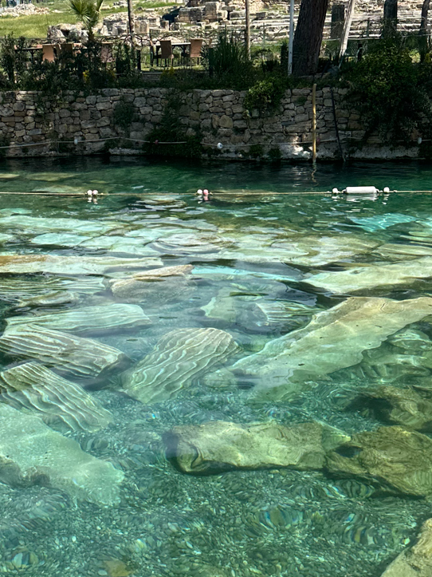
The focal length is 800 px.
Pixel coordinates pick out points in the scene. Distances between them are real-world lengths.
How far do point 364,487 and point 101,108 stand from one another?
1441 cm

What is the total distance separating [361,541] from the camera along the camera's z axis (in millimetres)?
3776

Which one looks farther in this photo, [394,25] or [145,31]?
[145,31]

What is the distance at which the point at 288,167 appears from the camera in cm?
1539

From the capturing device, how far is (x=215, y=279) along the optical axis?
7.69 meters

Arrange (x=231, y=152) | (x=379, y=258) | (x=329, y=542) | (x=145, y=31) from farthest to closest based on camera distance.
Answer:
1. (x=145, y=31)
2. (x=231, y=152)
3. (x=379, y=258)
4. (x=329, y=542)

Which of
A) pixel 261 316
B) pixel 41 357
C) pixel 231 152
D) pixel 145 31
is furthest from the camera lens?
pixel 145 31

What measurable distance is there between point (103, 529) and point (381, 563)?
130 cm

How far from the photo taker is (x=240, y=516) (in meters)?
3.94

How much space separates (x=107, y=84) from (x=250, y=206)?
291 inches

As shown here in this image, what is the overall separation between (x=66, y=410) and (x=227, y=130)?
12083mm

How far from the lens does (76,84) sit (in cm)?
1738

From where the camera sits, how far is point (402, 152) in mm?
15712

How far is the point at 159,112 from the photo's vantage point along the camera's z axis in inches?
668

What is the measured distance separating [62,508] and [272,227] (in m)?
6.65

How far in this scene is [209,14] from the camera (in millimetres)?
28743

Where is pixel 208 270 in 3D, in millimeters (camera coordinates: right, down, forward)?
(-88, -173, 8061)

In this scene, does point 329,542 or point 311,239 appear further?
point 311,239

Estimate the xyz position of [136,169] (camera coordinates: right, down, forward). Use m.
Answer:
(-1.54, -2.26, 15.50)

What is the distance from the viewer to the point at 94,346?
5.79m

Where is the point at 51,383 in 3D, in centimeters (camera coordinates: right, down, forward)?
(-108, 63, 518)

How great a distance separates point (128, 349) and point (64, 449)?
145 cm

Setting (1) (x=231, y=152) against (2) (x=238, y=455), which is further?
(1) (x=231, y=152)
